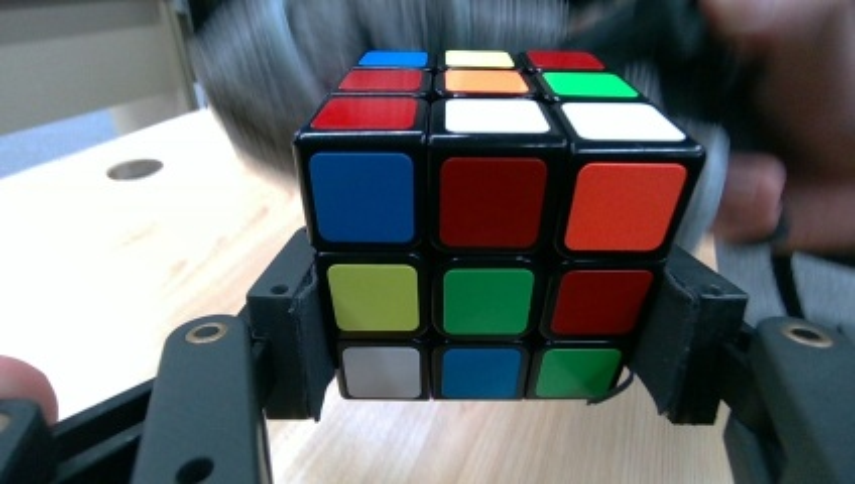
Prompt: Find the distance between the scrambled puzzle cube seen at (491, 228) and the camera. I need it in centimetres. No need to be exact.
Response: I'd say 8 cm.

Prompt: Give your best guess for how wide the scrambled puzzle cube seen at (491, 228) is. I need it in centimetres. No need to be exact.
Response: Something like 6 cm.

